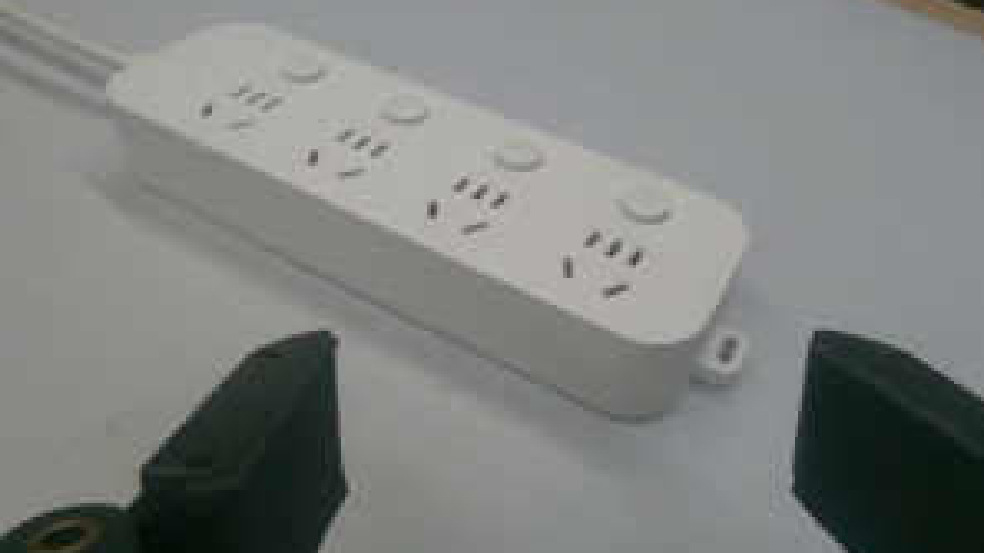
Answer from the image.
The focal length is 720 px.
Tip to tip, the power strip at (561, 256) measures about 20.7 cm.
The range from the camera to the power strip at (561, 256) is 18.9 cm.
